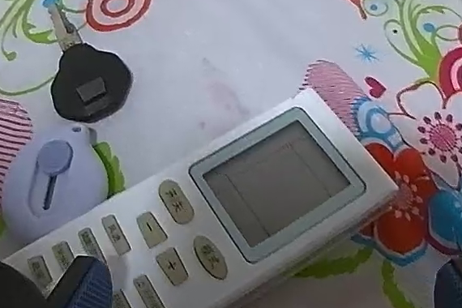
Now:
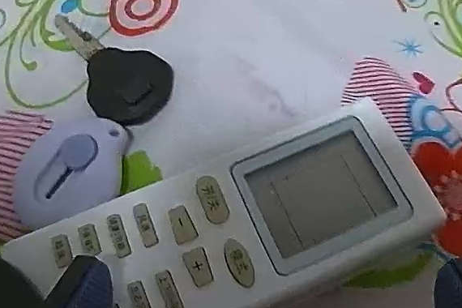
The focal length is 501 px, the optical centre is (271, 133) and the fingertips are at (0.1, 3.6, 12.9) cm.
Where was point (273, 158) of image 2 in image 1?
[228, 155]
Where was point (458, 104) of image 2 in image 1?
[407, 109]
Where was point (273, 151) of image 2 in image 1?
[228, 149]
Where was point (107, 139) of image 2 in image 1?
[71, 134]
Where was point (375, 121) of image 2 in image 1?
[323, 114]
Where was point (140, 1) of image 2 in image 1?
out of view
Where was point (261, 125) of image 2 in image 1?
[214, 125]
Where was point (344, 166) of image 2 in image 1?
[296, 155]
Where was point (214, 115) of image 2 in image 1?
[172, 113]
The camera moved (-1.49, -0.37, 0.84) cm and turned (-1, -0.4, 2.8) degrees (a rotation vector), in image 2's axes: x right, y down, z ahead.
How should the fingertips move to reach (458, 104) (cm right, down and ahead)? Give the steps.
Match in image 1: (407, 109)
Lens distortion: too large to triangulate
Depth by eye ≈ 16.5 cm
Right of the camera ≈ 6.5 cm
Down from the camera ≈ -1.0 cm
From the fingertips = (right, down, depth) - fingertips = (6.5, -1.0, 16.5) - (0.1, 3.6, 12.9) = (6.4, -4.6, 3.6) cm
Is that point where the fingertips would close? no
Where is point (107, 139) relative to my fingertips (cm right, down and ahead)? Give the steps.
Match in image 1: (71, 134)
Lens distortion: too large to triangulate
Depth by eye ≈ 15.7 cm
Right of the camera ≈ -5.4 cm
Down from the camera ≈ 0.2 cm
From the fingertips = (right, down, depth) - fingertips = (-5.4, 0.2, 15.7) - (0.1, 3.6, 12.9) = (-5.5, -3.4, 2.8) cm
Is that point where the fingertips would close? no
